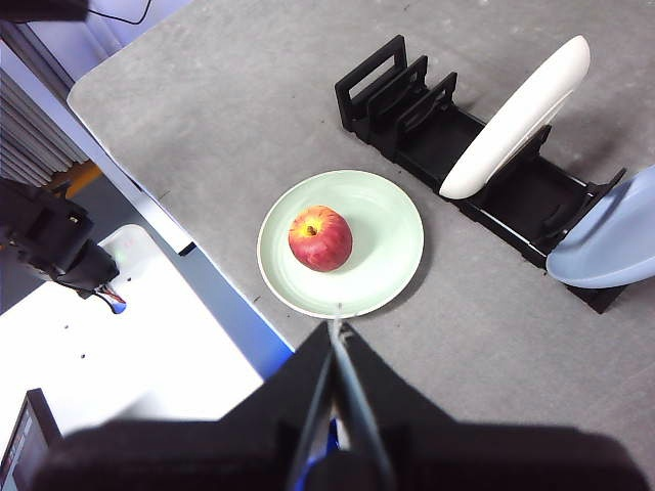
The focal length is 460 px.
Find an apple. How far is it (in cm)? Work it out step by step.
Location: (320, 238)
Edge pixels: (296, 215), (344, 263)
Span in the image = sqrt((344 - 296)^2 + (263 - 215)^2) = 68 px
Real span ≈ 7.8 cm
Depth = focal length * real span / span in the image = 460 * 7.8 / 68 = 52.8 cm
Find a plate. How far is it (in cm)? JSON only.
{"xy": [384, 246], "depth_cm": 55.6}
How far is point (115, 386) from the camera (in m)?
0.531
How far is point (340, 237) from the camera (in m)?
0.513
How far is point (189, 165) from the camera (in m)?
0.667
